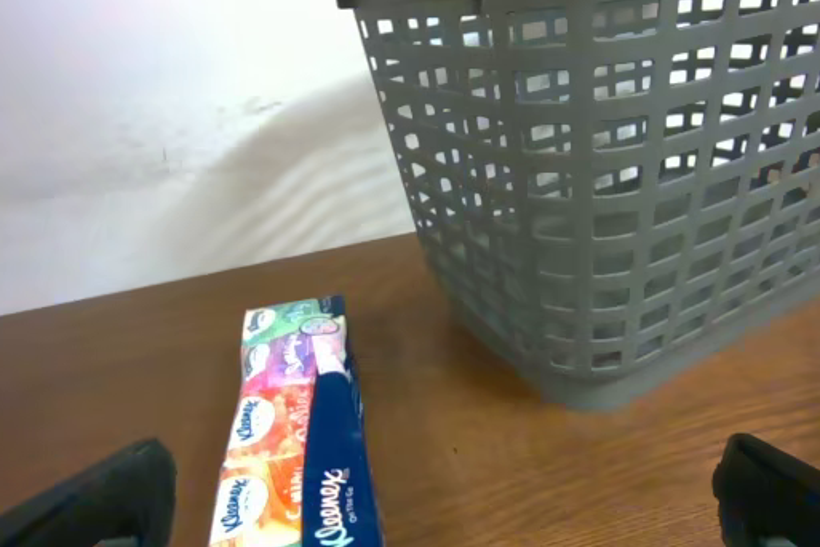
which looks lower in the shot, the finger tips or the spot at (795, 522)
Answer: the spot at (795, 522)
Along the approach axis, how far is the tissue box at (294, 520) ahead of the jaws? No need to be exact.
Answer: 9 cm
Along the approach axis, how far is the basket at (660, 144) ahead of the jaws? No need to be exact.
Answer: 16 cm
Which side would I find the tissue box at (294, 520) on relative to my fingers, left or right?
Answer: left
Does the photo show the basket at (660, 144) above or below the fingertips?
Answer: above
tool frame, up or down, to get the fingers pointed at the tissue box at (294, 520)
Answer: down
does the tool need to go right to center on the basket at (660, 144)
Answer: yes
